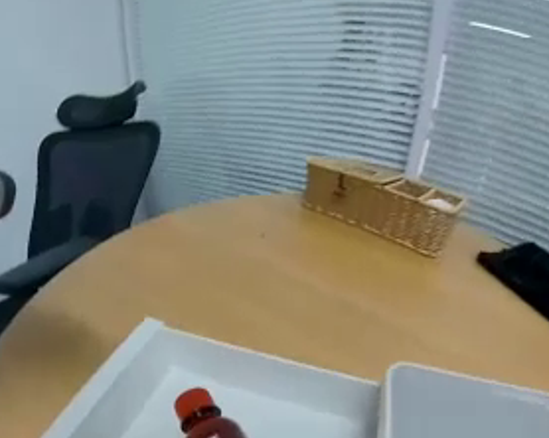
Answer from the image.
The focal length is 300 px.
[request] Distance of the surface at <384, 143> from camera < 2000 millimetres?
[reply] Yes.
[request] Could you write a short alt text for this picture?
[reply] A round wooden table with a woven basket, a white tray holding a red-capped bottle, and a black office chair beside window blinds.
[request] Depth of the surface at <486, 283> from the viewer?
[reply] About 437 millimetres.
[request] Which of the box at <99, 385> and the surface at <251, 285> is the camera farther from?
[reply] The surface at <251, 285> is the more distant one.
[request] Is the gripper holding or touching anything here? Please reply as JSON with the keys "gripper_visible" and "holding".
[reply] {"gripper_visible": false, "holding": null}
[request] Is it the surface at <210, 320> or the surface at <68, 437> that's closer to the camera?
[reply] The surface at <68, 437>, I think.
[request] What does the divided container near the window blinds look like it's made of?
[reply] It looks like it's made of woven wicker or a similar natural fibre.
